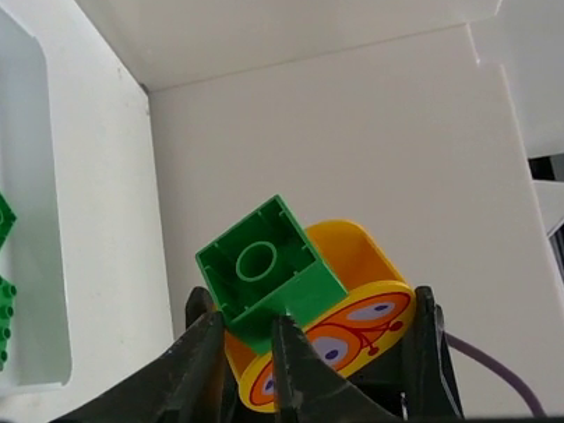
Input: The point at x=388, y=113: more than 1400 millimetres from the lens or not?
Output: No.
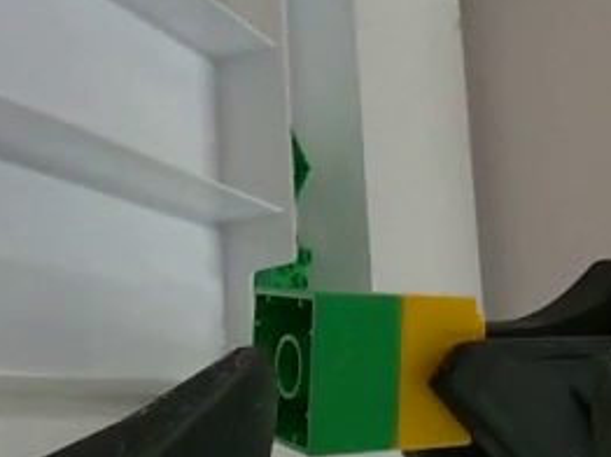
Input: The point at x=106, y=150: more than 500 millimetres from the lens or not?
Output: No.
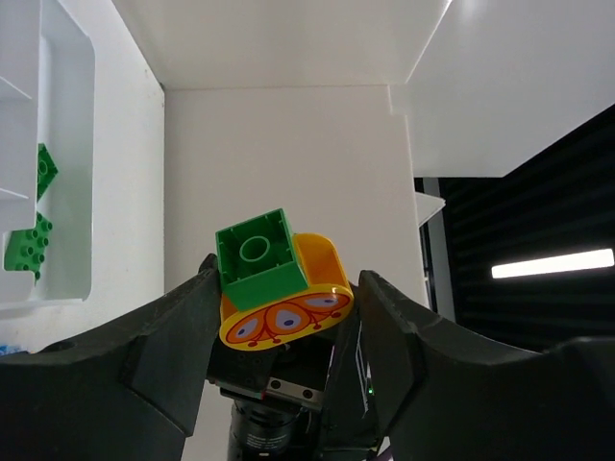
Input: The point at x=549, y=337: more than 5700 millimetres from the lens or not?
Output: No.
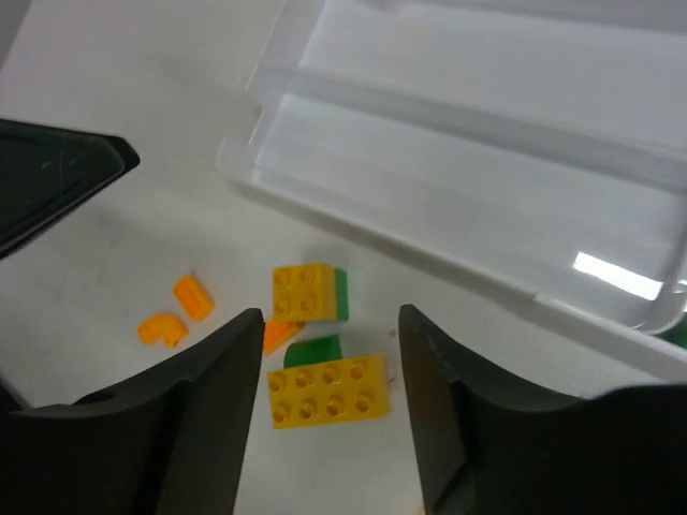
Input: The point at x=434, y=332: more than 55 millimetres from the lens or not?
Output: Yes.
